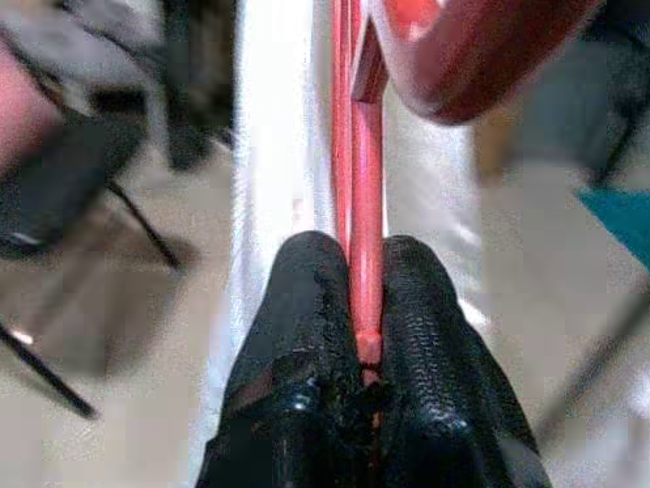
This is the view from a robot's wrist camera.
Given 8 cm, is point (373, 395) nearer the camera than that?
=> Yes.
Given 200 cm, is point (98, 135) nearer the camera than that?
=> Yes.
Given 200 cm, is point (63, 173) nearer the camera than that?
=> Yes.
